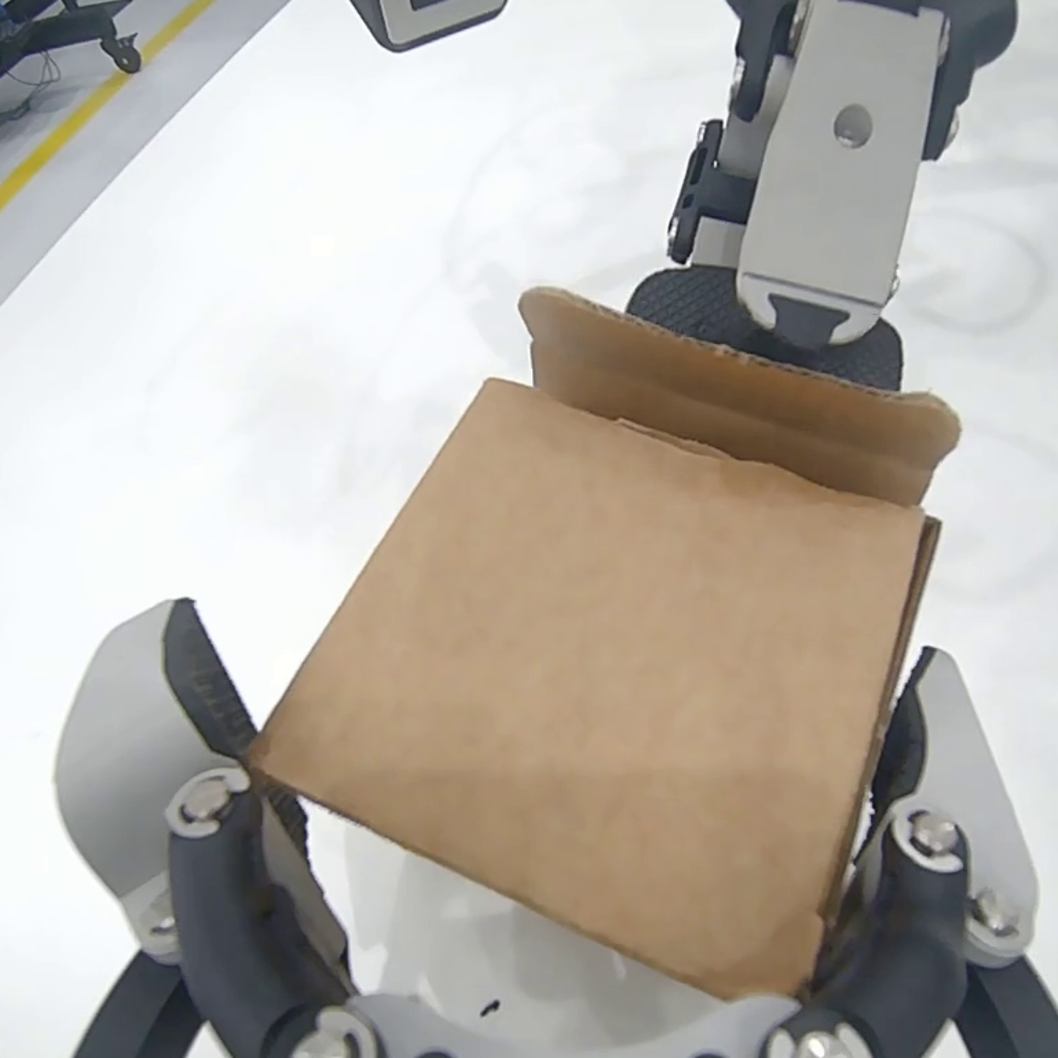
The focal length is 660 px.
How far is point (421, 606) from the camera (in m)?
0.10
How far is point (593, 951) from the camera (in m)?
0.15
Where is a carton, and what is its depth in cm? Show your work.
Position in the image: (623, 685)
Endpoints: (514, 900), (767, 360)
Span in the image = √((767 - 514)² + (900 - 360)²) = 596 px
Physical span ≈ 8.4 cm
Distance = focal length · physical span / span in the image = 660 · 8.4 / 596 = 9.3 cm
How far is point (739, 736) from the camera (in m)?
0.09
